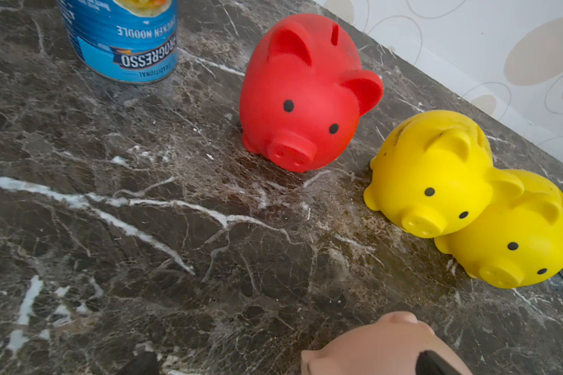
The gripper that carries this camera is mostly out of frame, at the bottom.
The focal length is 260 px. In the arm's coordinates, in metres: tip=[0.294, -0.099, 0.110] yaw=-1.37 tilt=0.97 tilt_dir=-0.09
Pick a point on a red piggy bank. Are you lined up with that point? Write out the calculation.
Red piggy bank: at (309, 90)
Where the gripper would land if it went straight down: (228, 359)
Offset right in the picture: about 0.021 m
Offset up in the picture: about 0.153 m
Picture right, in the arm's axes = (cos(yaw), sin(yaw)) = (cos(-1.37), sin(-1.37)) = (0.199, -0.980)
Picture up, in the arm's axes = (-sin(yaw), cos(yaw)) = (0.980, 0.199)
Move = offset right * picture right + offset up * picture up = 0.021 * (0.199, -0.980) + 0.153 * (0.980, 0.199) = (0.154, 0.010) m
Target = tip + move = (0.294, -0.099) + (0.154, 0.010) = (0.448, -0.089) m
Length of the move = sqrt(0.154^2 + 0.010^2) = 0.154 m
Lined up (within 0.02 m)? 0.154 >= 0.02, so no
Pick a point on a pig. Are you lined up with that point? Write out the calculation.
Pig: at (522, 240)
Where the gripper would land if it went straight down: (228, 359)
Offset right in the picture: about 0.234 m
Offset up in the picture: about 0.086 m
Picture right, in the arm's axes = (cos(yaw), sin(yaw)) = (cos(-1.37), sin(-1.37)) = (0.199, -0.980)
Picture up, in the arm's axes = (-sin(yaw), cos(yaw)) = (0.980, 0.199)
Move = offset right * picture right + offset up * picture up = 0.234 * (0.199, -0.980) + 0.086 * (0.980, 0.199) = (0.131, -0.212) m
Target = tip + move = (0.294, -0.099) + (0.131, -0.212) = (0.425, -0.311) m
Length of the move = sqrt(0.131^2 + (-0.212)^2) = 0.249 m
Lined up (within 0.02 m)? 0.249 >= 0.02, so no
